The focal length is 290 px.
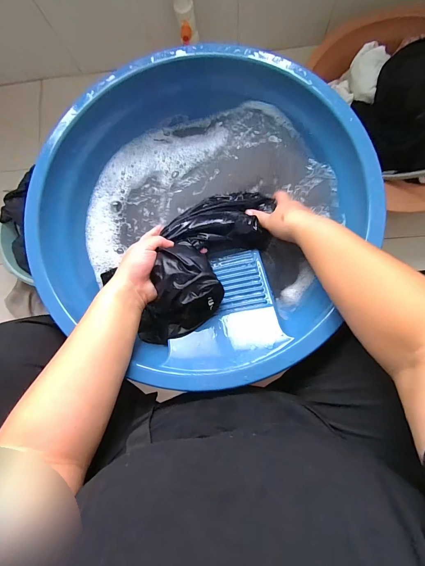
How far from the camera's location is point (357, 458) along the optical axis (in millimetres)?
210

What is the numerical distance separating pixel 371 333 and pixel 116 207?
16.92 inches

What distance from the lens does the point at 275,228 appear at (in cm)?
42.4

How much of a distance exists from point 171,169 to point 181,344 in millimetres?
304

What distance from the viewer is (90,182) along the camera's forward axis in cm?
49.8

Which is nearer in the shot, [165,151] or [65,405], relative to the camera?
[65,405]

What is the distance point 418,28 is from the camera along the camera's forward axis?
2.224ft

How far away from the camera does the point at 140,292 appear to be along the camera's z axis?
1.250 ft

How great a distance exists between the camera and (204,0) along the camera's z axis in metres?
0.74

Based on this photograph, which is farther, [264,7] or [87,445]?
[264,7]

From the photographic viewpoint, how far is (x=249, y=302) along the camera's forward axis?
0.41 metres

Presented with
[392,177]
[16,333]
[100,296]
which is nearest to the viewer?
[100,296]

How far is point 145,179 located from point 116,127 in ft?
0.31

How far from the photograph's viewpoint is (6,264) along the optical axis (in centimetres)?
78.9

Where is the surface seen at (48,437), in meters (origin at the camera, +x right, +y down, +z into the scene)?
(-0.157, 0.148, 0.279)

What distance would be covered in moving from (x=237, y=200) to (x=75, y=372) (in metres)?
0.34

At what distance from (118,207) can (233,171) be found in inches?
8.13

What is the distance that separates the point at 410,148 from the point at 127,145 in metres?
0.59

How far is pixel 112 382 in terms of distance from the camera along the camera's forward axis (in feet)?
1.09

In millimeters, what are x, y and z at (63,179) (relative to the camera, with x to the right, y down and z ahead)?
(-233, -161, 456)

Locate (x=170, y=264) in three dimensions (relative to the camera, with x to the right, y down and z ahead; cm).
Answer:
(-5.4, -2.3, 37.4)

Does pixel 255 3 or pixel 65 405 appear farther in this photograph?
pixel 255 3

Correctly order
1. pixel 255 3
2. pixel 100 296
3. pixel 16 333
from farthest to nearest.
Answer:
pixel 255 3, pixel 16 333, pixel 100 296
